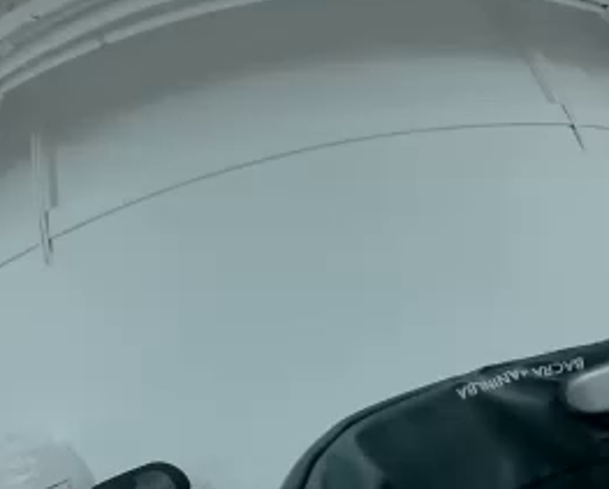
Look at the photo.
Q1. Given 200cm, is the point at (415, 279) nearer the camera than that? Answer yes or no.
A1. yes

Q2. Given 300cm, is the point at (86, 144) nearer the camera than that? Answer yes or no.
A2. yes

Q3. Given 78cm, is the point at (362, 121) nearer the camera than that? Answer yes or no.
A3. no

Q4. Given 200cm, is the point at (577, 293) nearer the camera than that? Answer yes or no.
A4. yes

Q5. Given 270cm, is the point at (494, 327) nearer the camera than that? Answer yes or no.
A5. yes

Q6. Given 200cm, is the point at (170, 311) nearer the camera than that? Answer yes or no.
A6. yes

